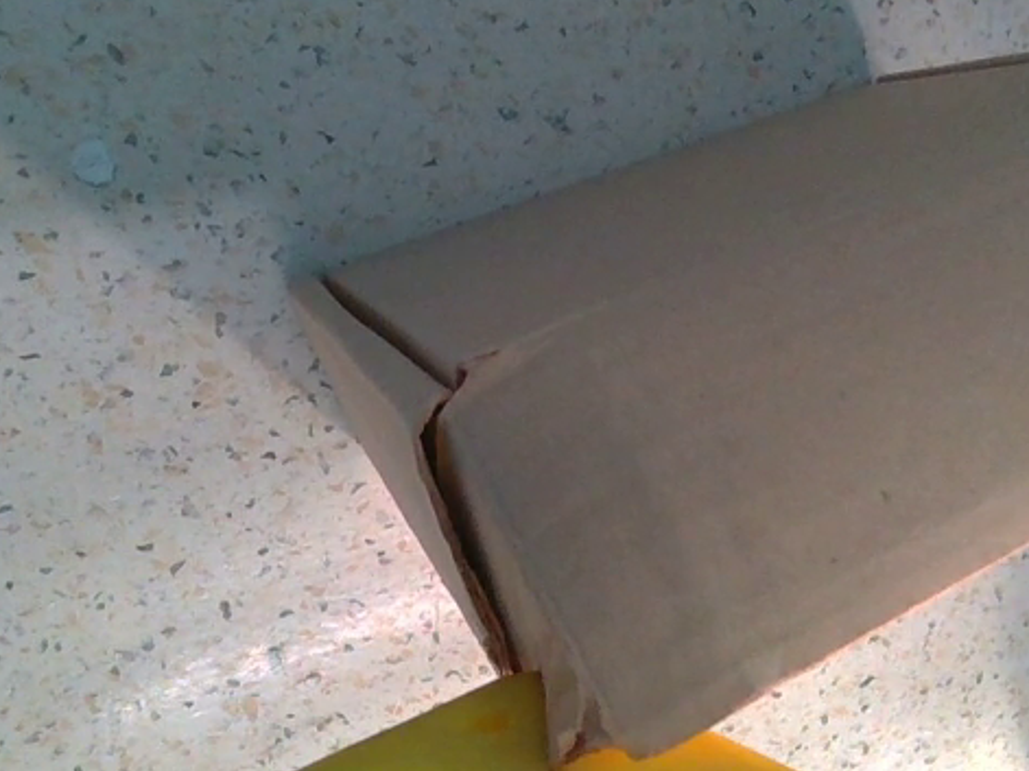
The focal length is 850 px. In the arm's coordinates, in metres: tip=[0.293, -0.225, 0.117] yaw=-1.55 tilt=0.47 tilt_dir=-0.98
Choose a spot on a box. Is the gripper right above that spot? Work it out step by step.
Box: at (702, 407)
Spot straight below the gripper: (365, 473)
Offset right in the image ≈ 0.016 m
Offset up in the image ≈ 0.036 m
Image right, in the arm's axes = (cos(yaw), sin(yaw)) = (cos(-1.55), sin(-1.55)) = (0.021, -1.000)
Image up, in the arm's axes = (-sin(yaw), cos(yaw)) = (1.000, 0.021)
Move = offset right * image right + offset up * image up = 0.016 * (0.021, -1.000) + 0.036 * (1.000, 0.021) = (0.036, -0.015) m
New position = tip + move = (0.293, -0.225) + (0.036, -0.015) = (0.329, -0.240) m
Length of the move = sqrt(0.036^2 + (-0.015)^2) = 0.039 m
Lined up (within 0.02 m)? 0.039 >= 0.02, so no
